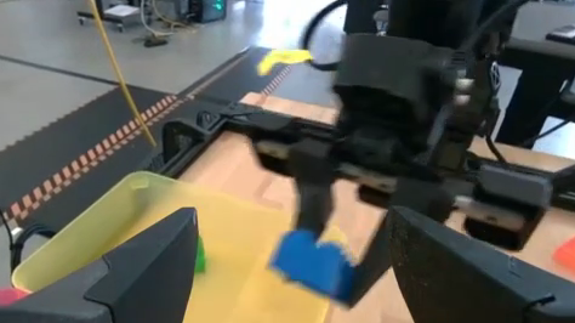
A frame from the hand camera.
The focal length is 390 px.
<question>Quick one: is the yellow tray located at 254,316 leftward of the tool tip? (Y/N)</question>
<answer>Y</answer>
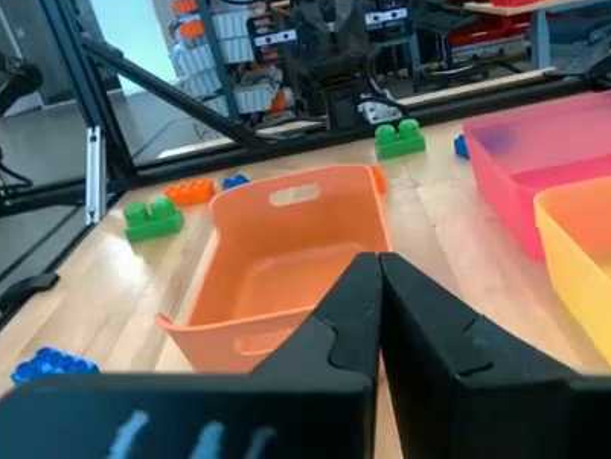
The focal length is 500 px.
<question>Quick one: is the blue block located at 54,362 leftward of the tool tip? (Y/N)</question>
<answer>Y</answer>
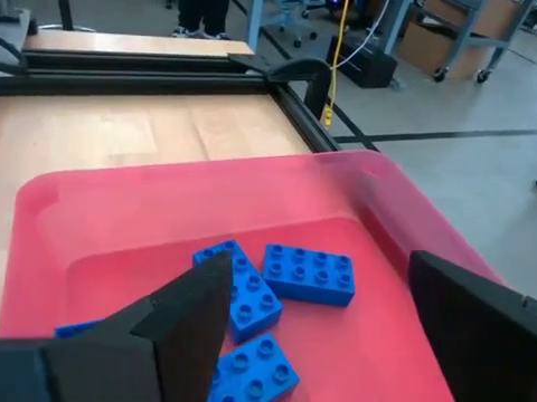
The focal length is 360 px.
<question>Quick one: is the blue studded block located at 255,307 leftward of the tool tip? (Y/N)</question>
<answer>Y</answer>
